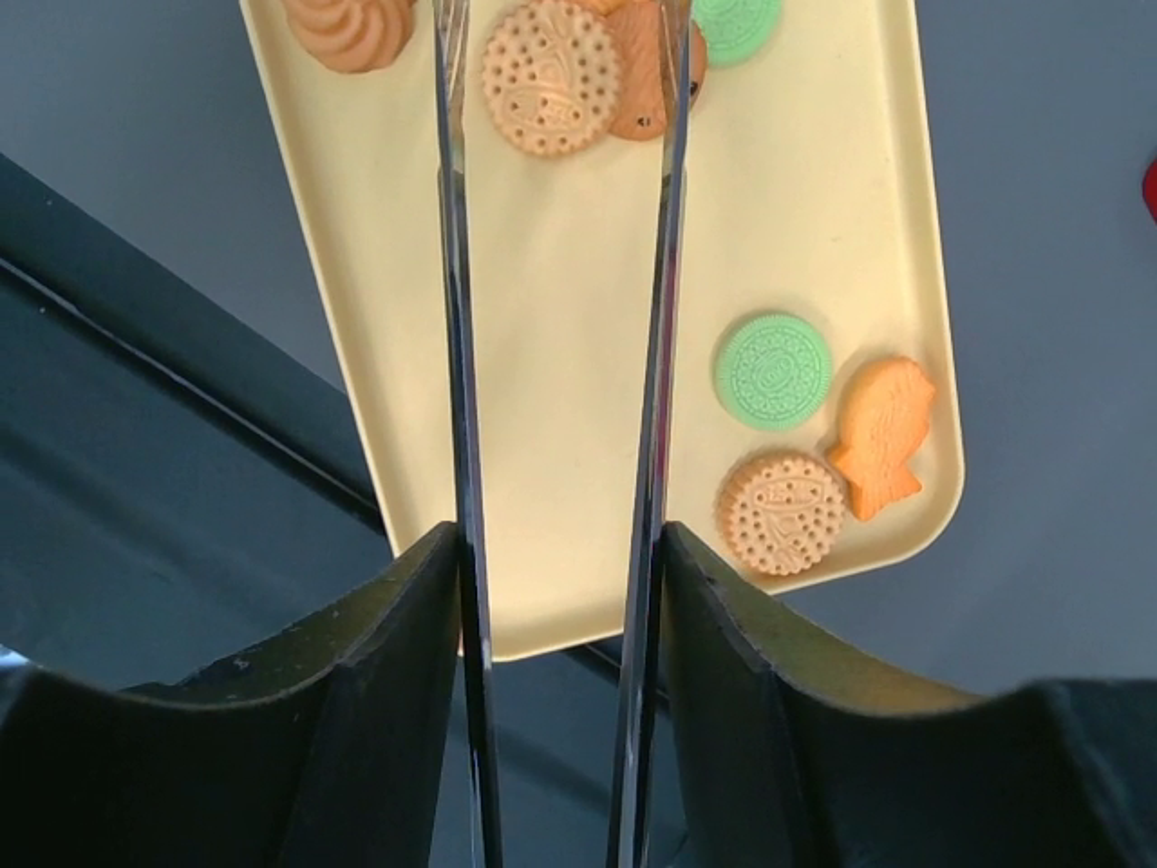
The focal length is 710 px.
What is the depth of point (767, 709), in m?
0.068
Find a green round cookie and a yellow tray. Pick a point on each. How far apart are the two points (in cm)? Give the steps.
Green round cookie: at (772, 366), depth ≈ 26.5 cm
Yellow tray: at (808, 161), depth ≈ 25.9 cm
Difference in the image plane ≈ 7.6 cm
Depth difference = 26.5 - 25.9 = 0.6 cm
Straight-line distance = √(difference in the image plane² + depth difference²) = √(7.6² + 0.6²) = 7.6 cm
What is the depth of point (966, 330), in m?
0.280
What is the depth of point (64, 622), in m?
0.262
